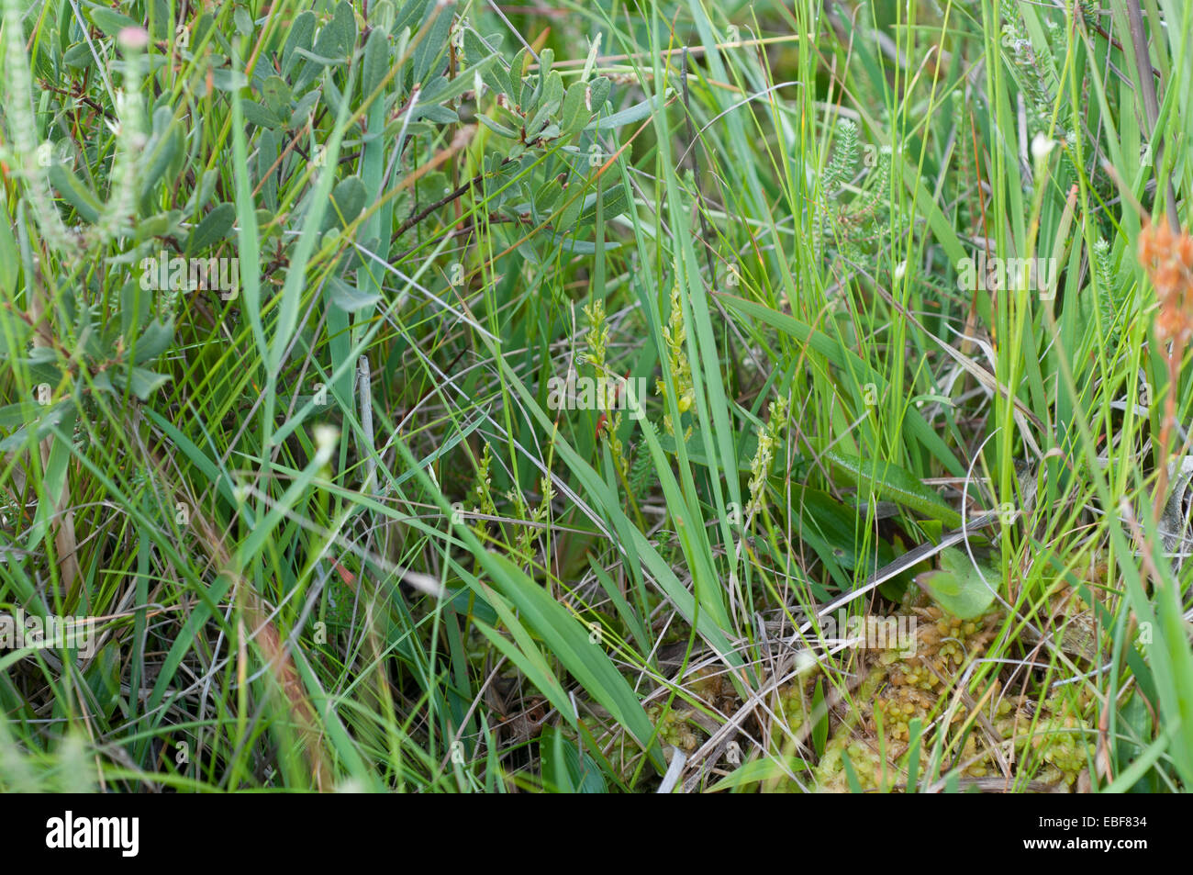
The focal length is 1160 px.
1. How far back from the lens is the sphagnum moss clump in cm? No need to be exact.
39 cm
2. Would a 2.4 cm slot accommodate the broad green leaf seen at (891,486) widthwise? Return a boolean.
True
